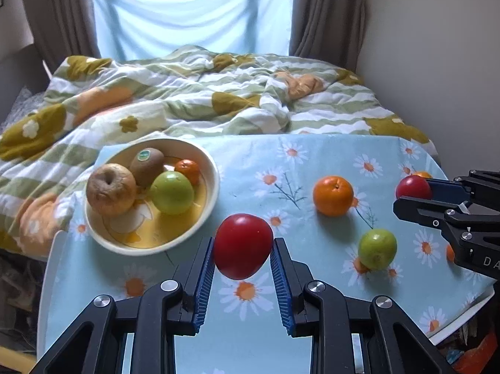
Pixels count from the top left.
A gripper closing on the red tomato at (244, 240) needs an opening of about 2.8 centimeters.
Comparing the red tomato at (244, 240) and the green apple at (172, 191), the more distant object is the green apple.
